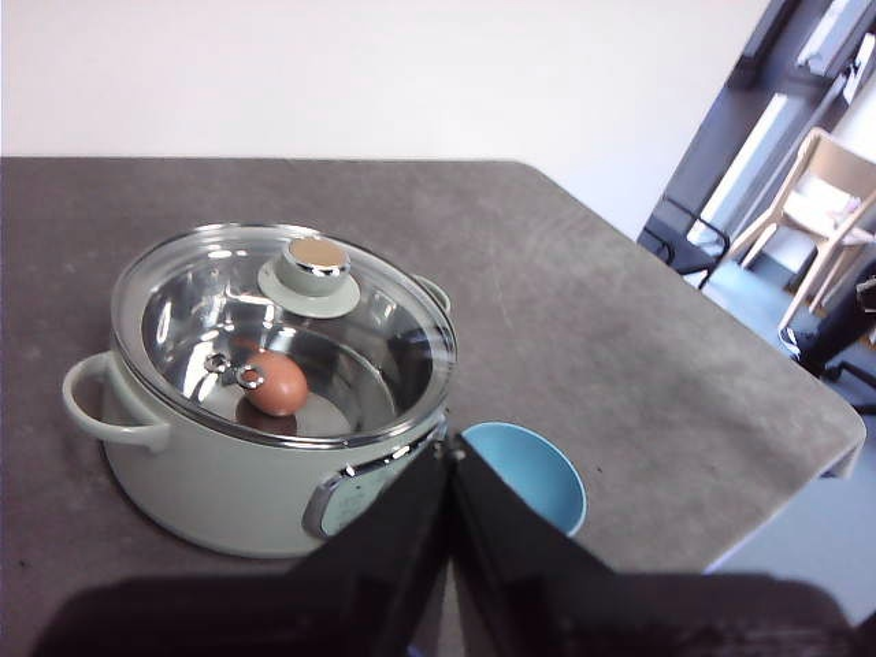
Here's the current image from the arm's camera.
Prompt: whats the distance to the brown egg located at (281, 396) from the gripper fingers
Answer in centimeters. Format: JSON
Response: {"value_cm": 34.6}

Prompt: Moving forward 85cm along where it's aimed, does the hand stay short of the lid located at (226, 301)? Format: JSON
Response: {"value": false}

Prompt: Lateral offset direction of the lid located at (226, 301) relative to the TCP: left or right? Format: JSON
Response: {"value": "left"}

